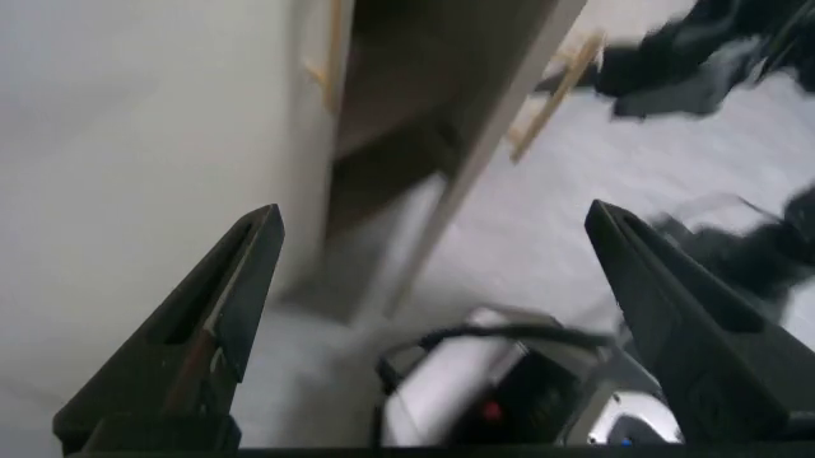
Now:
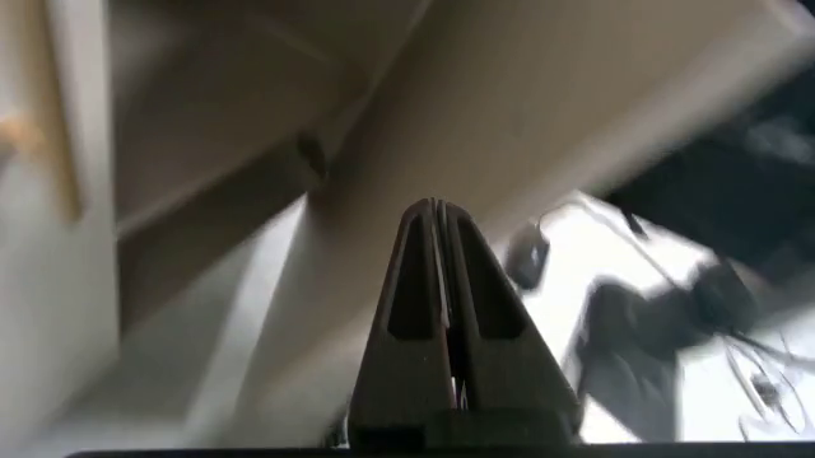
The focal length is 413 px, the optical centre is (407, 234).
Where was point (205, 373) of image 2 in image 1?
[378, 300]
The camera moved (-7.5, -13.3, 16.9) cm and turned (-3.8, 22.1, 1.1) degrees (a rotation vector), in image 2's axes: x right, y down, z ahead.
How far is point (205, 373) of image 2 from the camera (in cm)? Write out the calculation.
In image 1: (378, 300)
Lens distortion: small
Without the rotation = (378, 300) rotated by (3.8, -22.1, -1.1) degrees = (207, 280)
Parallax in y = 280 - 373 = -93 px
Pixels from centre = 280 - 234 = 46 px
Depth = (focal length * move down - pixels from centre * move ahead) / parallax = (413 * (-13.3) - 46 * 16.9) / (-93) = (-5492.9 - 777.4) / (-93) = -6270.3 / (-93) = 67.4 cm
